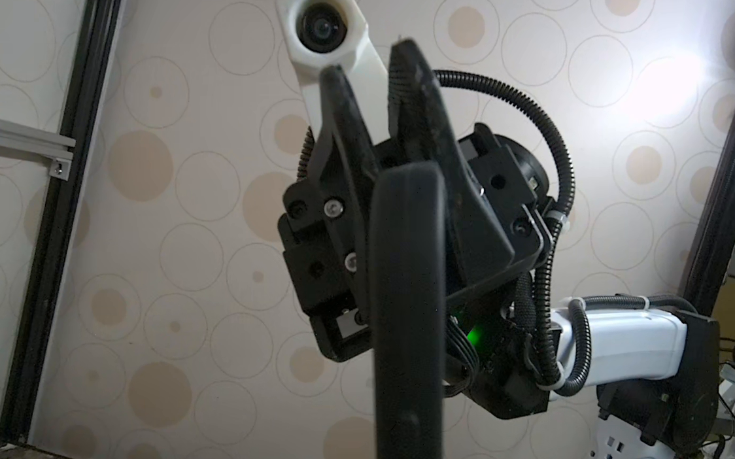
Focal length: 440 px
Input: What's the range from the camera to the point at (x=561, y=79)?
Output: In this image, the depth of the point at (x=561, y=79) is roughly 70.0 centimetres.
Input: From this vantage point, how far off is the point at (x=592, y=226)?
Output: The depth of the point at (x=592, y=226) is 69.7 centimetres.
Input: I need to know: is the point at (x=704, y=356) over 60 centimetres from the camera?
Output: No
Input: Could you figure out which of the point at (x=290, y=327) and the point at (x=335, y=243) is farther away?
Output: Of the point at (x=290, y=327) and the point at (x=335, y=243), the one farther from the camera is the point at (x=290, y=327).
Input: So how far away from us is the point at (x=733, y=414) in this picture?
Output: Relative to the camera, the point at (x=733, y=414) sits at a depth of 64.0 centimetres.
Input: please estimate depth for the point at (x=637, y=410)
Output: The z-distance from the camera to the point at (x=637, y=410) is 38.4 centimetres.
